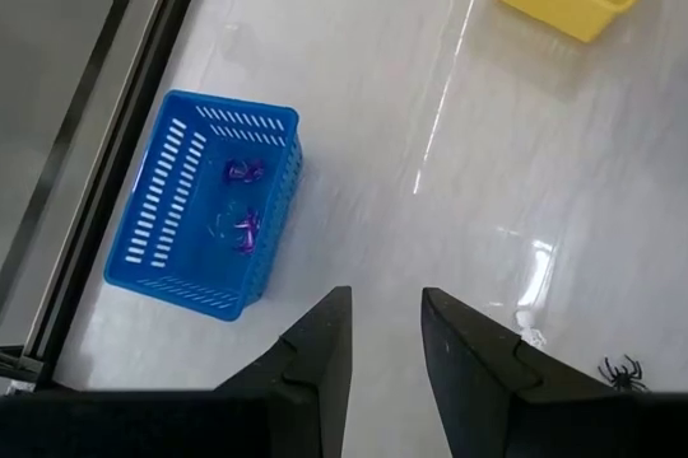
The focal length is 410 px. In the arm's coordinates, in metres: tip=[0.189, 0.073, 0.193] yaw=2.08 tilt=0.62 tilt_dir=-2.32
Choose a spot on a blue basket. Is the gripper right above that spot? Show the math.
Blue basket: pixel (210, 202)
Going straight down, the gripper lands at: (424, 321)
Gap right in the picture ≈ -0.174 m
Gap up in the picture ≈ 0.099 m
Picture right, in the arm's axes = (cos(yaw), sin(yaw)) = (cos(2.08), sin(2.08)) = (-0.487, 0.873)
Picture up, in the arm's axes = (-sin(yaw), cos(yaw)) = (-0.873, -0.487)
Move = gap right × picture right + gap up × picture up = -0.174 × (-0.487, 0.873) + 0.099 × (-0.873, -0.487) = (-0.002, -0.200) m
New position = tip + move = (0.189, 0.073) + (-0.002, -0.200) = (0.187, -0.127) m
Distance to move = √((-0.002)² + (-0.200)²) = 0.200 m
Lined up (within 0.02 m)? 0.200 ≥ 0.02, so no
